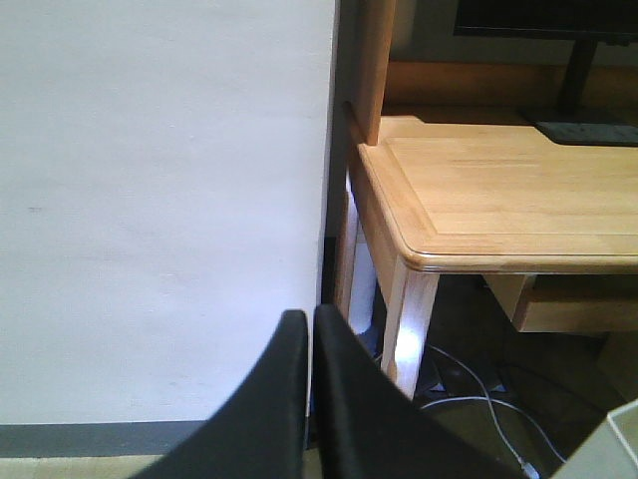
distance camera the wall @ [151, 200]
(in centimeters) The depth is 76.8 cm.
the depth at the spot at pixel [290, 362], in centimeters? I'd estimate 9.0 cm.
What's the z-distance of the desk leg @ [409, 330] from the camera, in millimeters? Roughly 585 mm.
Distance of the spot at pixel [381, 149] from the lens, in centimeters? That's 75.1 cm.
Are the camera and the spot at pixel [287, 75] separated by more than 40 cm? yes
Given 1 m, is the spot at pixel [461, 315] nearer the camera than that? no
